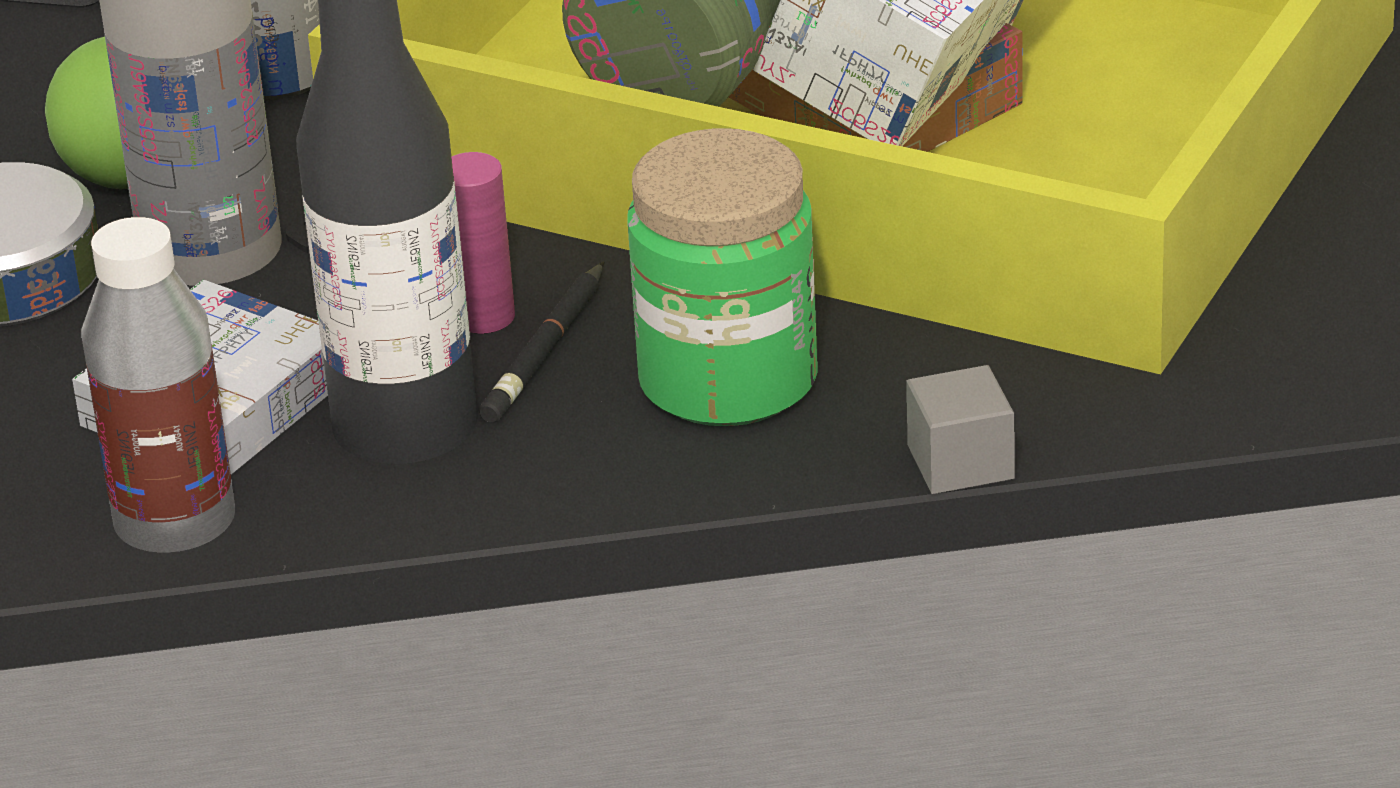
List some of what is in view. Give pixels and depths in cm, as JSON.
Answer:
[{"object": "bottle", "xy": [155, 394], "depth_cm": 153.9}, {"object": "jar", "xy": [722, 277], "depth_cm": 158.4}]

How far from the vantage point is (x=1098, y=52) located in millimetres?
1854

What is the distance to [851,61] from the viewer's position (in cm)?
171.5

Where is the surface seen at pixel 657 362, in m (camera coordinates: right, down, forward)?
(-0.017, -0.013, 1.623)

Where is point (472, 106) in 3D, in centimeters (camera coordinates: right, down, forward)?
(-9.9, -12.5, 173.9)

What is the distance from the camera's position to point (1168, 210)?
1611 mm

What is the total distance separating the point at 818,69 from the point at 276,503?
311 millimetres

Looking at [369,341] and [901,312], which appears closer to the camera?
[369,341]

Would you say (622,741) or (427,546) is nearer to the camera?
(427,546)

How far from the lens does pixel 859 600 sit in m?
2.678

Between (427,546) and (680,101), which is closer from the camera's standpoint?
(427,546)

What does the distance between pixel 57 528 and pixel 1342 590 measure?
4.153 ft

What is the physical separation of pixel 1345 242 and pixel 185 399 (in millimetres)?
511

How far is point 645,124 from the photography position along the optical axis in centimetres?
170.0

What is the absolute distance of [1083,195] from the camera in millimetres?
1623

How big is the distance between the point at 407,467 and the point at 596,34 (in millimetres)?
226

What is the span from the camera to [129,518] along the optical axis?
1578mm

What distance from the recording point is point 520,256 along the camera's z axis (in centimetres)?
174.3
